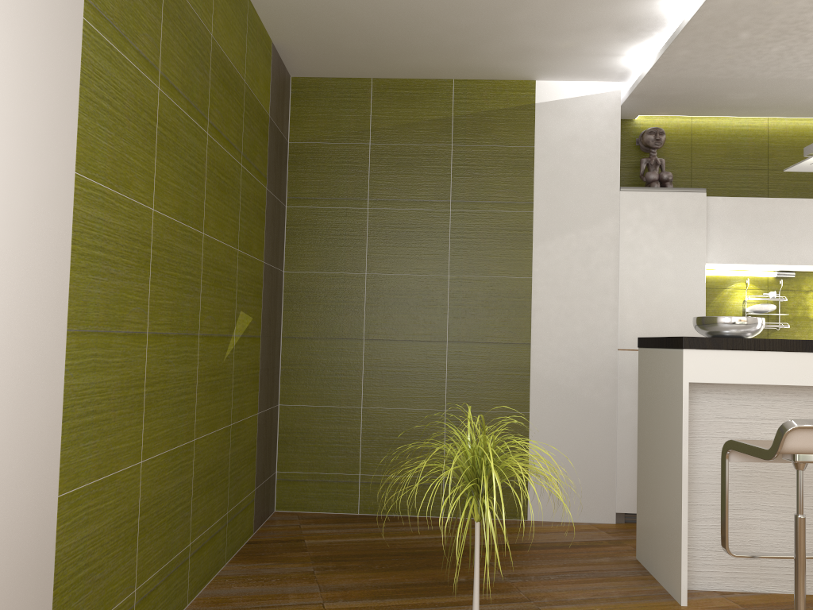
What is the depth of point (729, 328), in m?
3.293
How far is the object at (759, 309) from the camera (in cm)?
471.6
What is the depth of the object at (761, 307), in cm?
471.7
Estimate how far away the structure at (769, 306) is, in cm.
474.9
